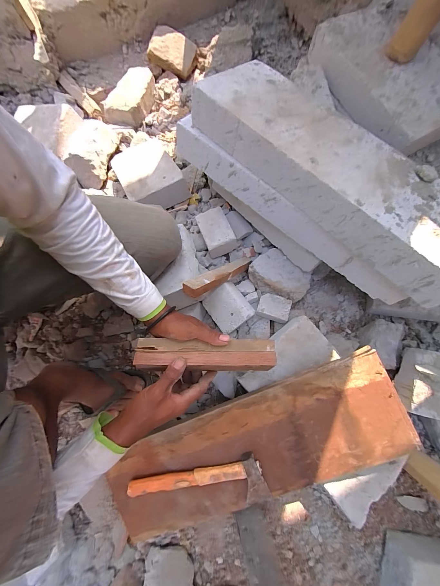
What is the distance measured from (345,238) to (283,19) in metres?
1.09

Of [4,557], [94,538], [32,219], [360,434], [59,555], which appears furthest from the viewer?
[94,538]

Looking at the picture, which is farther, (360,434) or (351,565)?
(351,565)

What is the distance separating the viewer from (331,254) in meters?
0.48

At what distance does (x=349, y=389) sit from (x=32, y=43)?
1286 millimetres

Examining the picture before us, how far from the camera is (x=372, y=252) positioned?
403mm

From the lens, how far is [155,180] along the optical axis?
632mm

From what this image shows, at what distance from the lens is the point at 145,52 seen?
85.8cm

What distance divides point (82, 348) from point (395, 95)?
988 millimetres

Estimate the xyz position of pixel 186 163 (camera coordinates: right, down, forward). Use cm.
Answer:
(-10.7, -41.1, 72.5)

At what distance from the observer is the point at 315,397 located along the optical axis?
0.41 m

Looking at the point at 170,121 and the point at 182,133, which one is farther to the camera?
the point at 170,121

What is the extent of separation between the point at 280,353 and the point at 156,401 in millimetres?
263

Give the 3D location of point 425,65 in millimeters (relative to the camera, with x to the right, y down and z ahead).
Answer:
(493, -546, 546)

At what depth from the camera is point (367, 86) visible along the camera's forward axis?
0.55m

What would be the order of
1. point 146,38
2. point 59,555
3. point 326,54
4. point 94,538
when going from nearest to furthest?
point 59,555
point 94,538
point 326,54
point 146,38

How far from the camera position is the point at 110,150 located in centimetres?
70.5

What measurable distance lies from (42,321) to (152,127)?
29.17 inches

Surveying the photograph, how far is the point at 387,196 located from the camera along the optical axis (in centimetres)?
39.2

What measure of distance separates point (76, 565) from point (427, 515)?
0.79 metres

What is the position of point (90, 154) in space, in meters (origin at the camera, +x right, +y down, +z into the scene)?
(-0.379, -0.405, 0.668)

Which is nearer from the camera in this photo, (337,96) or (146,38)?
(337,96)

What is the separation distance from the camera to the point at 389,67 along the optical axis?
1.791 feet
